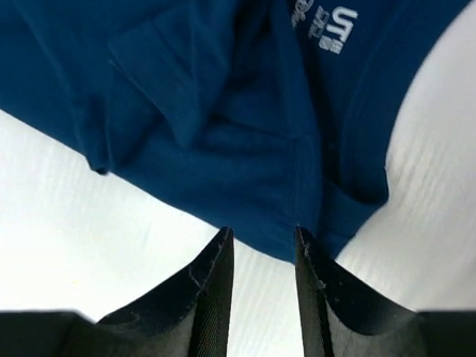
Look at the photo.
how far ahead of the gripper tips is the navy hem at 195,81 along its axis
Tell me briefly.
=> Looks like 8.3 centimetres.
Is the navy hem at 195,81 leftward or rightward of the gripper? Tell me briefly.
=> I'm going with left.
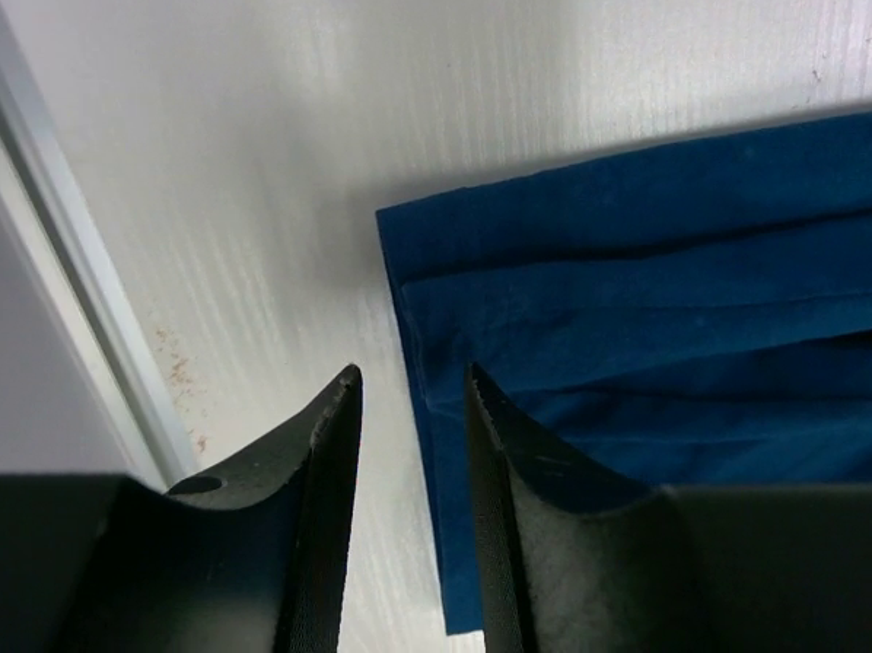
how far ahead of the gripper tips is the metal frame post at 41,245 along its axis
Tell me briefly.
=> Looks like 7.3 centimetres.
Is the metal frame post at 41,245 leftward or rightward of the gripper? Tell me briefly.
=> I'm going with left.
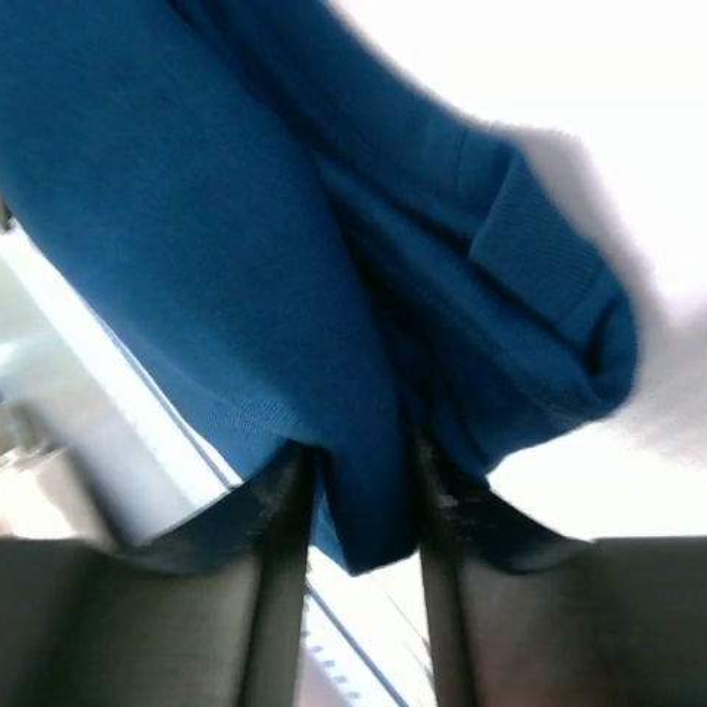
how far ahead of the gripper tips is the blue shirt at 165,221 along its axis
Tell me briefly.
=> Looks like 2.9 centimetres.
Is the blue shirt at 165,221 leftward or rightward of the gripper? Tell me briefly.
=> I'm going with left.
